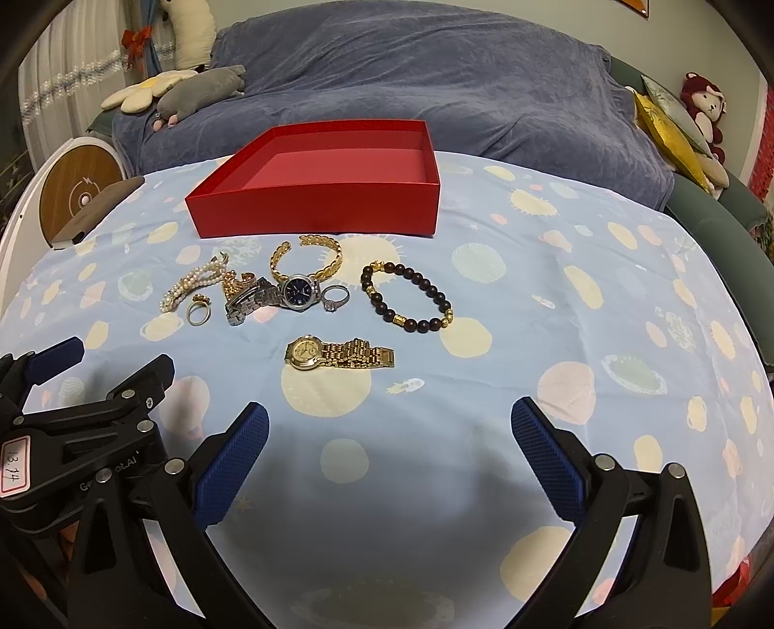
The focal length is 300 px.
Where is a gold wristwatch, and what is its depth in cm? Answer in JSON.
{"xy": [339, 354], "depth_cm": 17.1}
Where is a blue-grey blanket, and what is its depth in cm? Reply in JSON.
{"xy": [411, 82], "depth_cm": 87.5}
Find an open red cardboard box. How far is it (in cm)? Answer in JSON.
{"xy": [320, 208], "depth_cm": 23.7}
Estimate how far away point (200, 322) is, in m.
0.19
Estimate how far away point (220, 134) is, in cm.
75.0
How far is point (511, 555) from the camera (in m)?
0.10
